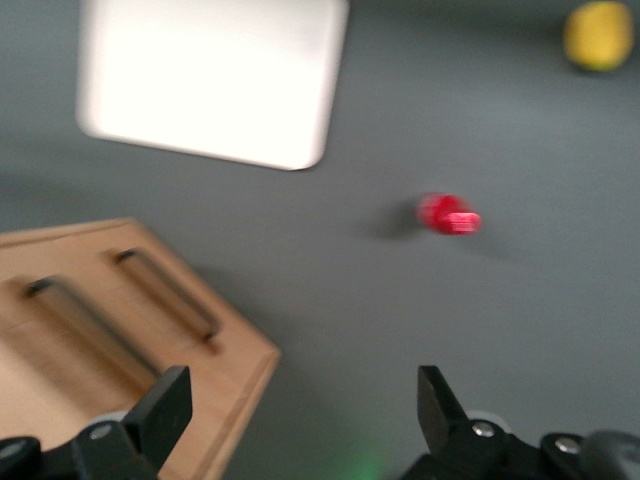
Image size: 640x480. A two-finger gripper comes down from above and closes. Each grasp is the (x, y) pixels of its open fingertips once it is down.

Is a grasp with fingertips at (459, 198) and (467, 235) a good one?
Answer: Yes

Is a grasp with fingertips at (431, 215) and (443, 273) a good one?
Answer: No

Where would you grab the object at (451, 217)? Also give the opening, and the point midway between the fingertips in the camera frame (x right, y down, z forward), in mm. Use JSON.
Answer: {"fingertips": [[446, 253], [454, 184]], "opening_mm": 83, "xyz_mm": [150, -25, 460]}

